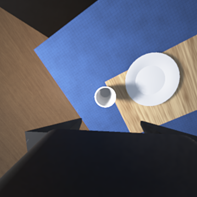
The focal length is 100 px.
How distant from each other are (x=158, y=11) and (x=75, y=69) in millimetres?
356

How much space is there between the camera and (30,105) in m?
1.34

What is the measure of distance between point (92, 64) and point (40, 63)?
1.08 metres

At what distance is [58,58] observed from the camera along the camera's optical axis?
399 mm

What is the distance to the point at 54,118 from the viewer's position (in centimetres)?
136.5

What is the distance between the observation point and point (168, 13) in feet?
1.12

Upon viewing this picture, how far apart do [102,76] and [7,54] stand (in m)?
1.41

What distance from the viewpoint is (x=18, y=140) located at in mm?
1483

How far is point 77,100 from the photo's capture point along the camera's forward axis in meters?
0.43

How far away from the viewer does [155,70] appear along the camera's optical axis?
1.253 ft

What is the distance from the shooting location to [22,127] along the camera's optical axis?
4.686ft

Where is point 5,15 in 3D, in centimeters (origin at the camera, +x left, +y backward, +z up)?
(100.5, -110.0, 90.6)

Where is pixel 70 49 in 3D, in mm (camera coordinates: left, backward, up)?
(109, -387, 190)

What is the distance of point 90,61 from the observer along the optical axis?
1.292 feet

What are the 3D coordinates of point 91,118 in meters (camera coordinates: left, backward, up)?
(0.029, -0.452, -0.090)
